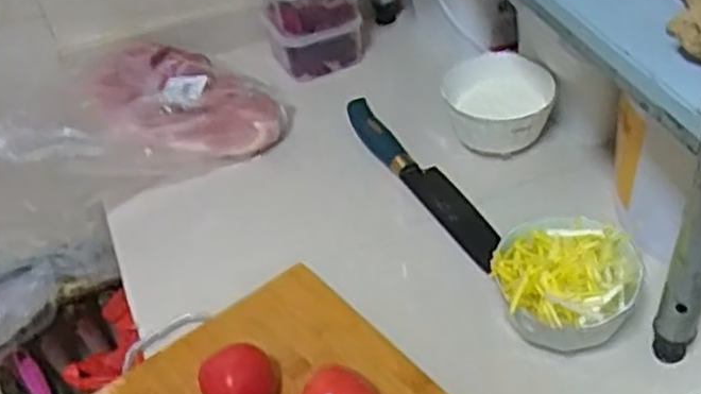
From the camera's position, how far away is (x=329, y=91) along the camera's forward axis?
3.189 ft

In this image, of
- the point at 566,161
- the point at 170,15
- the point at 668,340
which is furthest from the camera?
the point at 170,15

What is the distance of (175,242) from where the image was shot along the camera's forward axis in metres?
0.833

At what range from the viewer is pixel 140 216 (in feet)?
2.684

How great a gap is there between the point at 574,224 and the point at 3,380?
885mm

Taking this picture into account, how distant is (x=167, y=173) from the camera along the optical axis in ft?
2.632

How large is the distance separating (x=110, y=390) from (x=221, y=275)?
0.762 feet

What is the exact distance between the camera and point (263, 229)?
83.7 cm

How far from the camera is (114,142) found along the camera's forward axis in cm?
78.1

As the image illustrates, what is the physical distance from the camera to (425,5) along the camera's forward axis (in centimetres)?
95.4

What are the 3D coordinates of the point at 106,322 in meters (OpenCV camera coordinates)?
(-0.322, 0.170, 1.160)

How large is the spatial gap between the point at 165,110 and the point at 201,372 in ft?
0.969

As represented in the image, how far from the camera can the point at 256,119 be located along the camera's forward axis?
833mm

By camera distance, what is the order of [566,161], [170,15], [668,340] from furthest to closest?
[170,15] → [566,161] → [668,340]

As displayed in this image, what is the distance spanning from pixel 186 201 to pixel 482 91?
1.024ft

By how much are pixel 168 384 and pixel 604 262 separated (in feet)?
1.114

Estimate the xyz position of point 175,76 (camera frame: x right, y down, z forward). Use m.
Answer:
(-0.172, -0.122, 0.852)

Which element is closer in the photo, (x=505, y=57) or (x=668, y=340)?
(x=668, y=340)

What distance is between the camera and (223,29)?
961 millimetres

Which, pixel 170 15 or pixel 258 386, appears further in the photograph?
pixel 170 15

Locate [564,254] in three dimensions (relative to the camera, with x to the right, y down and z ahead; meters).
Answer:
(0.160, 0.043, 0.581)

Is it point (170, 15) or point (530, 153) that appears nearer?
point (530, 153)

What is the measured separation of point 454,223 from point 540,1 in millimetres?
208
